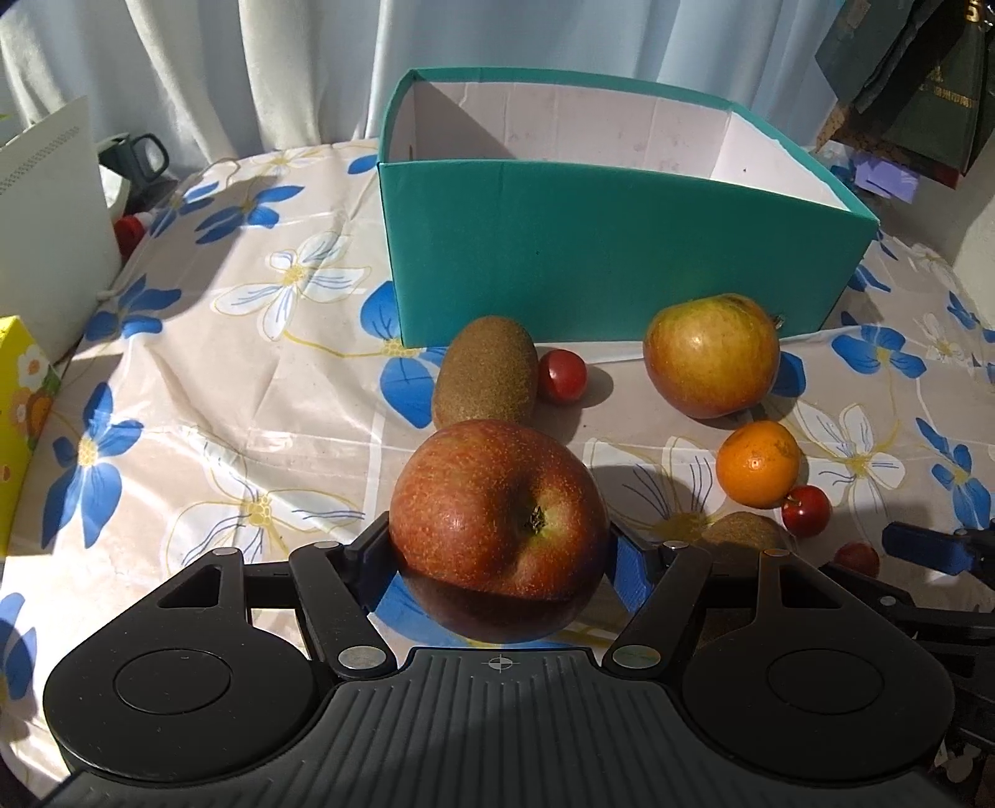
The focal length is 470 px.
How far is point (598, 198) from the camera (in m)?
0.183
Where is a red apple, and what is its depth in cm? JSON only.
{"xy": [497, 523], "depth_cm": 10.8}
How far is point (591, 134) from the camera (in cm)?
34.3
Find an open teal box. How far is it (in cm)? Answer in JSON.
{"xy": [598, 249], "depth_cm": 20.6}
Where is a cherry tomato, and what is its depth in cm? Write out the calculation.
Position in the image: (561, 375)
Edges: (562, 406), (563, 349)
Span in the image = √((563 - 562)² + (406 - 349)²) = 57 px
Physical span ≈ 2.8 cm
Depth = focal length · physical span / span in the image = 470 · 2.8 / 57 = 23.1 cm
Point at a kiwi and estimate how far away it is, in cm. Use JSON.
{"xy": [487, 373], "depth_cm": 19.7}
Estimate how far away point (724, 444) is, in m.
0.200
